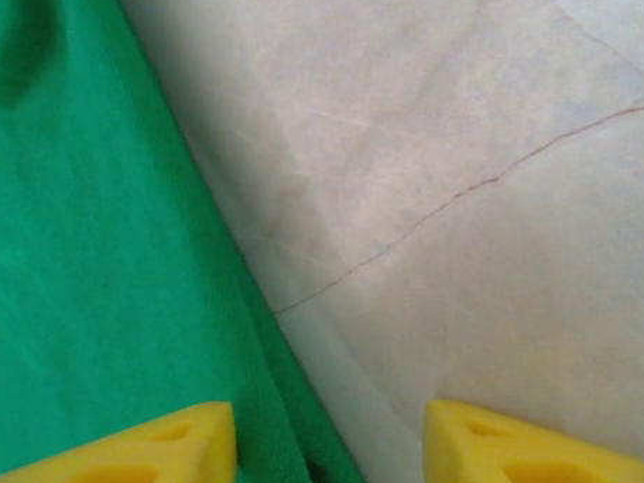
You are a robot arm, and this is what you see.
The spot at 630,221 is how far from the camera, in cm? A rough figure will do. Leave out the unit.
7

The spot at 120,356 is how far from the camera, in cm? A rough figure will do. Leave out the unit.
13

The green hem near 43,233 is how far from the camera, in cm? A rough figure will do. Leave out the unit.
14

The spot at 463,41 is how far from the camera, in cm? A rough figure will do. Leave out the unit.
7

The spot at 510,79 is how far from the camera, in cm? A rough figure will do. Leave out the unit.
7

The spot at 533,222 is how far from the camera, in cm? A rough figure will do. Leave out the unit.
7

